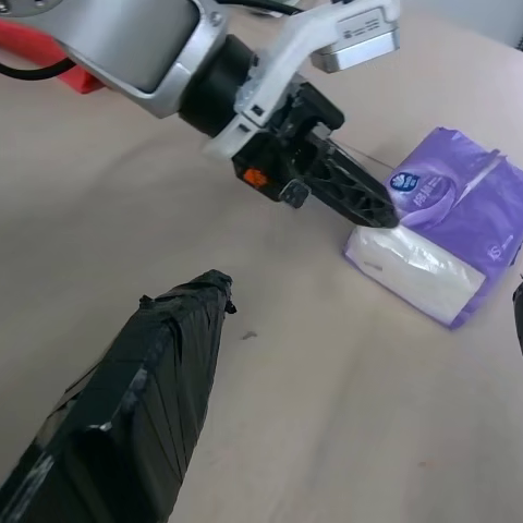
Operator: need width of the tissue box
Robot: 3.5in.
